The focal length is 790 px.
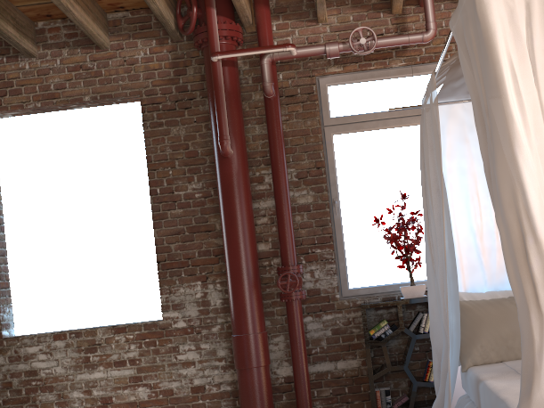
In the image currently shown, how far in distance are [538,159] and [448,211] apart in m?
1.72

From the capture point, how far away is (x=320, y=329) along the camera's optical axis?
614 cm

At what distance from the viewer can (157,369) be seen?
626cm

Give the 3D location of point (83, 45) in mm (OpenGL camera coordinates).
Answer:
(-1506, 1260, -6544)

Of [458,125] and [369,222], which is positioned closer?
[458,125]

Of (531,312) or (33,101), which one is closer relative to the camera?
(531,312)

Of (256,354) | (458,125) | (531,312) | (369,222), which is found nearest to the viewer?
(531,312)

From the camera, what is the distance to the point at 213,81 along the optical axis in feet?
19.4

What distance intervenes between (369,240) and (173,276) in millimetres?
1589

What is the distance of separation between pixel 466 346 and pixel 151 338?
9.17 feet

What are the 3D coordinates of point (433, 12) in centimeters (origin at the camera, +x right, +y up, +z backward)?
(119, 142, -584)

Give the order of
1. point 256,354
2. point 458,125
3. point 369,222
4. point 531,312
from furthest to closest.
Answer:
point 369,222, point 256,354, point 458,125, point 531,312

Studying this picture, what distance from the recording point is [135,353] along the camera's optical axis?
248 inches

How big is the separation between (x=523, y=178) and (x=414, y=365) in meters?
3.72

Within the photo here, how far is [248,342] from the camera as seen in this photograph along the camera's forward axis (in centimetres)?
587

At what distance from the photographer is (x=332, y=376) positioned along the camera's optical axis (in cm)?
609

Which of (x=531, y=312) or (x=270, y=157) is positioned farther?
(x=270, y=157)

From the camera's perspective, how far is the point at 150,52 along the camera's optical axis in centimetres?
647

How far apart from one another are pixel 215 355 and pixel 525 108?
4.12 meters

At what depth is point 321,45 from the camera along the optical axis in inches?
233

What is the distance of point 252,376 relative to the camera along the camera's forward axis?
5858 mm

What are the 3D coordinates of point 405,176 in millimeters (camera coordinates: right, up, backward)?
(1070, 218, -6245)

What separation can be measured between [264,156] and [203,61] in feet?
2.99
